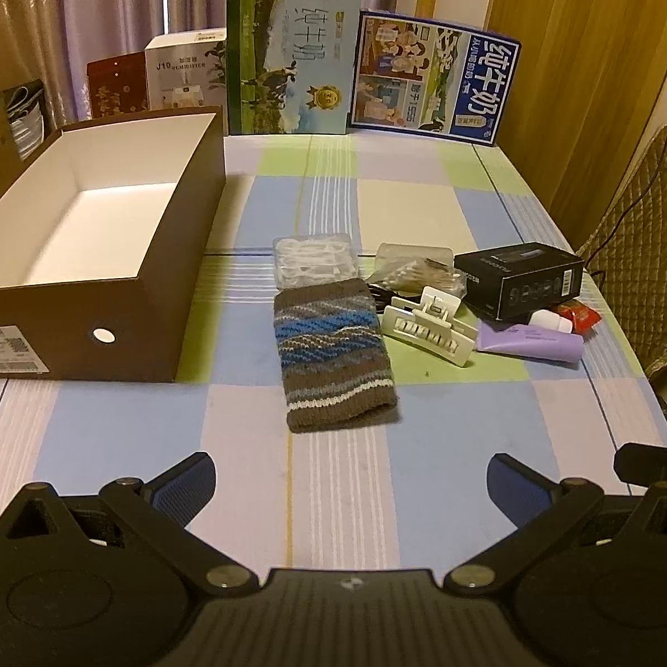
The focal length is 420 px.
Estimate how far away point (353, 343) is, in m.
0.340
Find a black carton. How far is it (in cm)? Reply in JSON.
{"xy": [512, 281], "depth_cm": 35.6}
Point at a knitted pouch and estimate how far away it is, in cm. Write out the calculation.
Position in the image: (335, 365)
Endpoints: (281, 362), (384, 347)
Apparent size = sqrt((384 - 281)^2 + (362 - 347)^2) = 104 px
Real size ≈ 8.4 cm
Distance = focal length * real size / apparent size = 420 * 8.4 / 104 = 33.9 cm
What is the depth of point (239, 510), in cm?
26.8
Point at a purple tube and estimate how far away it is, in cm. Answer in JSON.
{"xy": [516, 339], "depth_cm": 37.7}
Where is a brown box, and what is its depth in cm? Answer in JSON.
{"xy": [89, 253], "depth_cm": 41.5}
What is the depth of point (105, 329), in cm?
26.6
